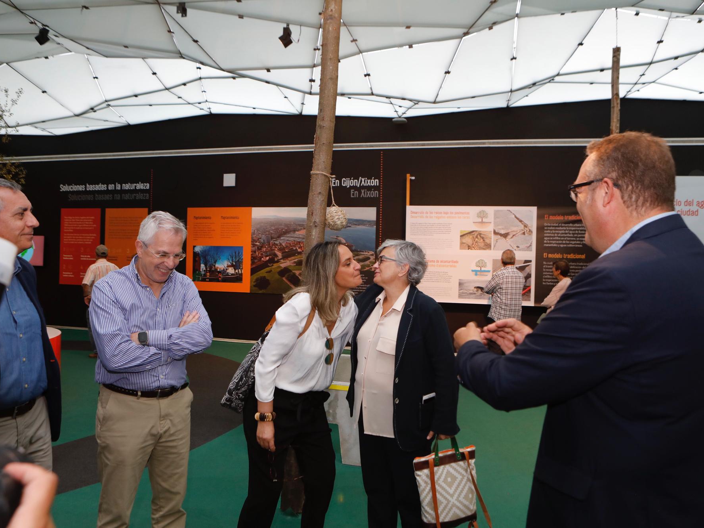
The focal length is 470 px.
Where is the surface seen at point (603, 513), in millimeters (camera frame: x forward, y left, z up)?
(1181, -635, -629)

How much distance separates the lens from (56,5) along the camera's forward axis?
5.57 metres

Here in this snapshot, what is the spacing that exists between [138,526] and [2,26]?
6769 millimetres

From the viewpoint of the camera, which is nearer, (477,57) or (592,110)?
(477,57)

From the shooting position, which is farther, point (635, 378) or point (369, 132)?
point (369, 132)

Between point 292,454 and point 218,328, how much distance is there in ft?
19.5

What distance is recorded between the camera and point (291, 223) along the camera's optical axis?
27.8 feet

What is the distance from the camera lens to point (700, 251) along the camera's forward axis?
1222 millimetres

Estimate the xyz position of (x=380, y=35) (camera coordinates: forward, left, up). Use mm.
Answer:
(5855, -362, 2864)

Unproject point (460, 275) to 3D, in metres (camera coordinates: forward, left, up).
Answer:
(7.66, -1.78, -0.18)

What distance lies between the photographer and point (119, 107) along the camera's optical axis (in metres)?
8.64

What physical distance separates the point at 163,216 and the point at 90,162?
885cm

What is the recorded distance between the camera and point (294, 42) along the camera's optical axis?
6086 mm

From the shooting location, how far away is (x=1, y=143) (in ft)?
33.5

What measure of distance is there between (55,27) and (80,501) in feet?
19.3

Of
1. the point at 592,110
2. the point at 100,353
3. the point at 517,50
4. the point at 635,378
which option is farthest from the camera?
the point at 592,110

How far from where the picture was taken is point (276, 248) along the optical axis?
8.50 metres

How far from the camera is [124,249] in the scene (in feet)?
30.6

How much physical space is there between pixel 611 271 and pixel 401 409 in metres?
1.51

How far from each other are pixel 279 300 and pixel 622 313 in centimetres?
772

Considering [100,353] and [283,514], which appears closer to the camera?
[100,353]

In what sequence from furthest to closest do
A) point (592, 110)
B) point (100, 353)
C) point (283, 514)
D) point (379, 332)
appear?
point (592, 110)
point (283, 514)
point (379, 332)
point (100, 353)

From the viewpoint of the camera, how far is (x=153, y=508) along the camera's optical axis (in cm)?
244
